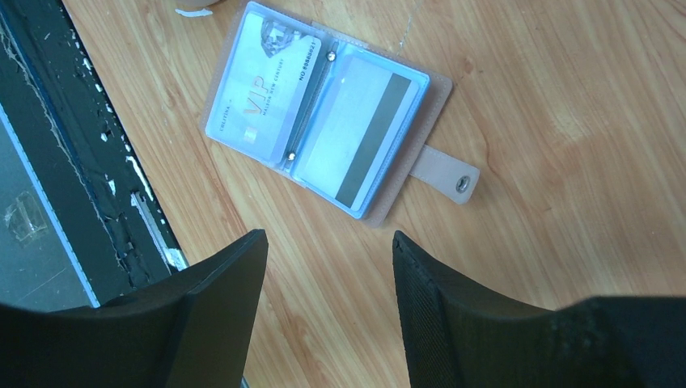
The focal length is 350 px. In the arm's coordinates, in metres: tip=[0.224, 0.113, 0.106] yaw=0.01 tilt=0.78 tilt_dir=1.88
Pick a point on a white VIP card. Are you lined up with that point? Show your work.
White VIP card: at (277, 46)
Going straight down, the gripper lands at: (363, 209)
Error right in the picture ≈ -0.058 m
Error up in the picture ≈ 0.104 m
Picture right, in the arm's axes = (cos(yaw), sin(yaw)) = (cos(0.01), sin(0.01)) = (1.000, 0.010)
Picture up, in the arm's axes = (-sin(yaw), cos(yaw)) = (-0.010, 1.000)
Move = error right · picture right + error up · picture up = -0.058 · (1.000, 0.010) + 0.104 · (-0.010, 1.000) = (-0.059, 0.103) m
Goal = tip + move = (0.224, 0.113) + (-0.059, 0.103) = (0.165, 0.216) m
Distance to move = √((-0.059)² + 0.103²) = 0.119 m
Lined up (within 0.02 m)? 0.119 ≥ 0.02, so no
